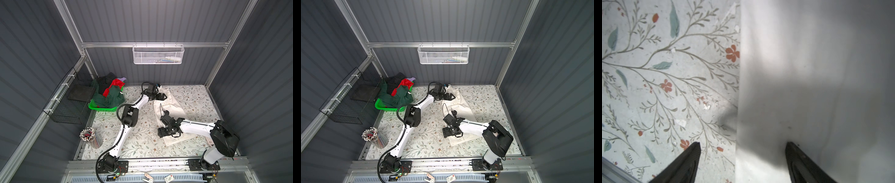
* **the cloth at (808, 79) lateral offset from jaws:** 2.1 in to the right.
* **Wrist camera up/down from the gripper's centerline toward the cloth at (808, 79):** Up.
